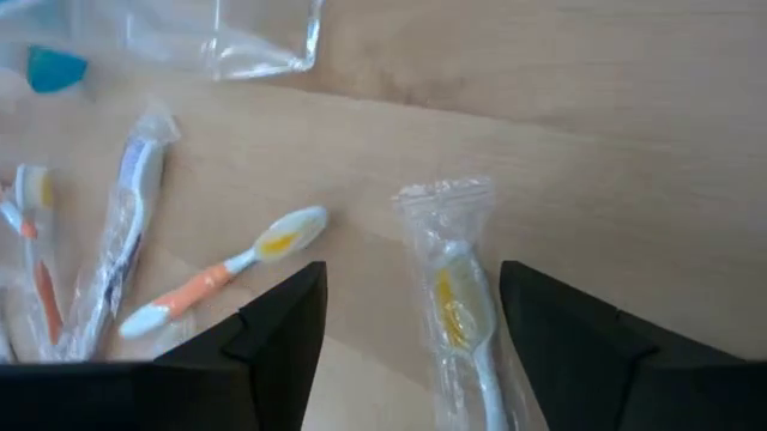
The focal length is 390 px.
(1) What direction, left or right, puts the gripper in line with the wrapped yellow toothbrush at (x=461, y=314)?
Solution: I'm going with right.
